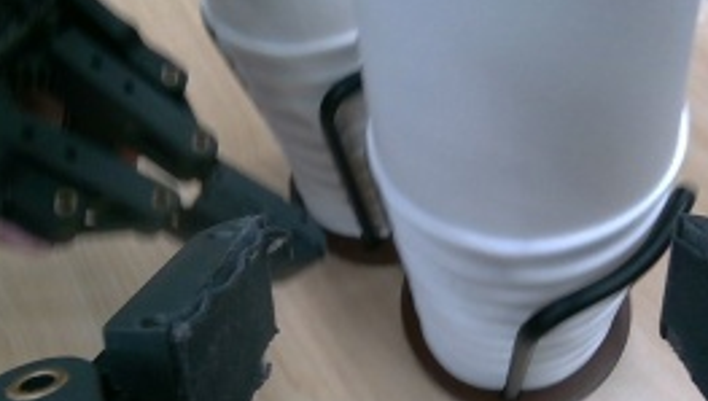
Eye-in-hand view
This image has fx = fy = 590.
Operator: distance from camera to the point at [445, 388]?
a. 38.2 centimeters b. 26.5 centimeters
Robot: b. 26.5 centimeters
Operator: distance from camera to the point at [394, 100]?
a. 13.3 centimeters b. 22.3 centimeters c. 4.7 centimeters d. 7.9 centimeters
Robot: a. 13.3 centimeters
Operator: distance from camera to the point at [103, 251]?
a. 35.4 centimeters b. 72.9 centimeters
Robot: a. 35.4 centimeters
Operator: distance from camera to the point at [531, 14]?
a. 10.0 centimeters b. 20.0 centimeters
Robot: a. 10.0 centimeters
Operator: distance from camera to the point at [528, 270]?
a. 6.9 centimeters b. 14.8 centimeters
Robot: b. 14.8 centimeters
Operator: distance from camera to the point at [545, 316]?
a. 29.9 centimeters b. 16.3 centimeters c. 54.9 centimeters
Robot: b. 16.3 centimeters
